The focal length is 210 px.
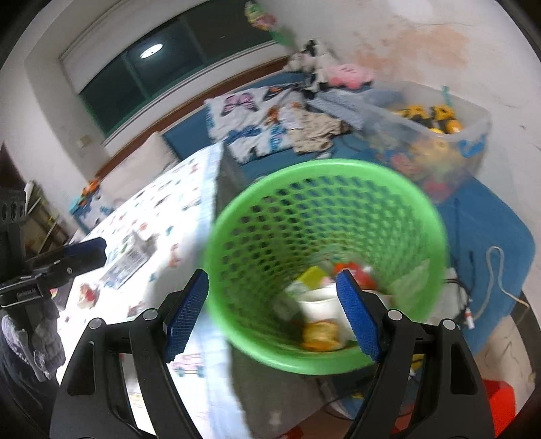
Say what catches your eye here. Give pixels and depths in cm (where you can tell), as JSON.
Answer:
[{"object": "clear toy bin", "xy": [440, 118]}, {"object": "butterfly pillow", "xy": [243, 111], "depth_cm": 106.6}, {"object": "white cup", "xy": [318, 304], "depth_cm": 24.8}, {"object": "green mesh basket", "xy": [325, 189]}, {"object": "red stool", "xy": [497, 395]}, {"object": "red wrapper", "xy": [352, 270]}]

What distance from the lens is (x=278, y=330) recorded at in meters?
0.29

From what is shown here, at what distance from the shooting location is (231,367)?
0.484 feet

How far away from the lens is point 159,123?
4.369 feet

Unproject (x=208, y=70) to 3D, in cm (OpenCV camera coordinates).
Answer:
(-58.6, -135.8, 149.6)

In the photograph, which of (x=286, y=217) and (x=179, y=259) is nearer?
(x=179, y=259)

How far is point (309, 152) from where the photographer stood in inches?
35.85

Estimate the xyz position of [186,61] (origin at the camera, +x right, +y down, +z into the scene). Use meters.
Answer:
(-0.831, -1.514, 1.461)

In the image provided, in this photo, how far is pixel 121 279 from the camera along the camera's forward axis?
0.954 ft

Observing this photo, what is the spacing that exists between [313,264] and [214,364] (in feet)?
1.00

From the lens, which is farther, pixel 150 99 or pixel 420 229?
pixel 150 99

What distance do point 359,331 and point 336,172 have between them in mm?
245

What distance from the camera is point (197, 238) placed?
0.973 ft

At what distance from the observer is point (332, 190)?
0.31 metres

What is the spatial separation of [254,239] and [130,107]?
224.3 cm

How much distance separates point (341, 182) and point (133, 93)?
2.28m

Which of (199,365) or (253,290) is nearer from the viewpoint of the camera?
(199,365)

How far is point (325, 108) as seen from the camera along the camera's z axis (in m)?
0.98
